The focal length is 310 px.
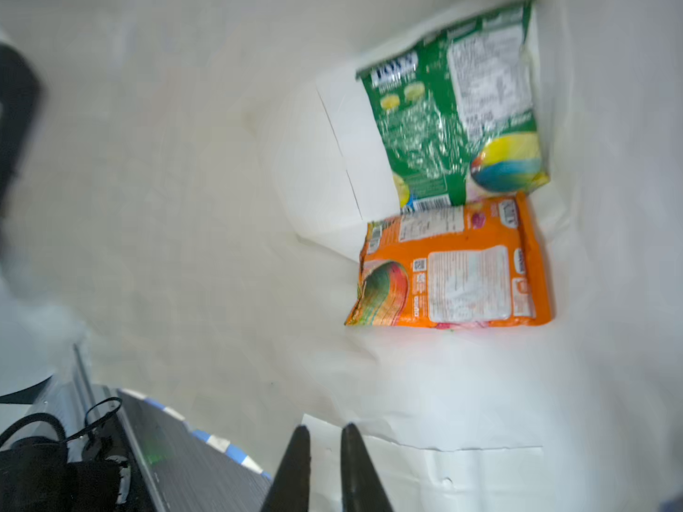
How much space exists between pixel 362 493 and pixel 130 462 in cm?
47.5

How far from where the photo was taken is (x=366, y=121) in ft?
1.067

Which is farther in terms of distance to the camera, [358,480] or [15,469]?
[15,469]

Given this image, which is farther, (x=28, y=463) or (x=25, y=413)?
(x=25, y=413)

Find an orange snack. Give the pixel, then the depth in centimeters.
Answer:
(456, 277), 27.1 centimeters

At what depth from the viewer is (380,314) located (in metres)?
0.293

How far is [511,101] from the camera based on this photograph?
0.274 metres

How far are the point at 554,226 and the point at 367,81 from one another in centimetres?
20.5

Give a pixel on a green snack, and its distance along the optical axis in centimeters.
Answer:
[449, 118], 28.9 centimeters

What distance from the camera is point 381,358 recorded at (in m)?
0.296

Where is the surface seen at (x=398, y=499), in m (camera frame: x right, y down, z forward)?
(0.044, 0.180, 0.247)

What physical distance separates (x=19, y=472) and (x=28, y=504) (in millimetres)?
29

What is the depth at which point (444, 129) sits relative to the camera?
0.968 feet

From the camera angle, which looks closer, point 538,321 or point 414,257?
point 538,321

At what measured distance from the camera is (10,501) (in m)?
0.274

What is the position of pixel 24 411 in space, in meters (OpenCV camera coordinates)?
(-0.583, 0.269, 0.543)

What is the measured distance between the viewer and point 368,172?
1.152 ft

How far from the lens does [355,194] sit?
1.195 ft

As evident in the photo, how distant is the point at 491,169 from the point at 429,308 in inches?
5.34
